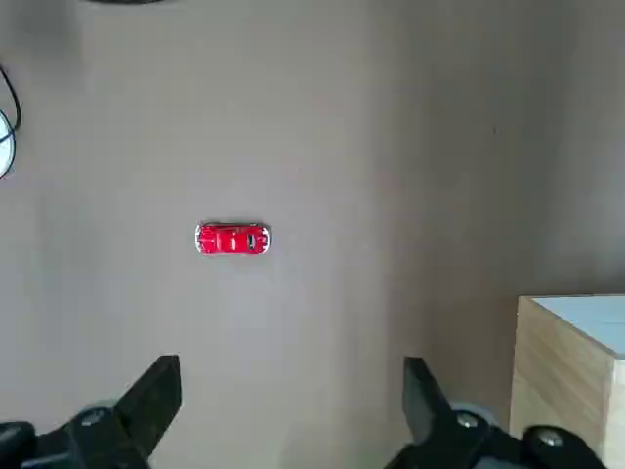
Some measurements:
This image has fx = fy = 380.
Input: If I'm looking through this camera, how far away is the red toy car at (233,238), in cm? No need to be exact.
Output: about 58 centimetres
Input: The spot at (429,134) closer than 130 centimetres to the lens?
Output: yes
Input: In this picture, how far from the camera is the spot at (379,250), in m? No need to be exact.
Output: about 0.61 metres
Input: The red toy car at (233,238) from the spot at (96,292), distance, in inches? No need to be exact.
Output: about 10 inches
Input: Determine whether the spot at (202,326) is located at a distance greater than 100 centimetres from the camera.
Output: no
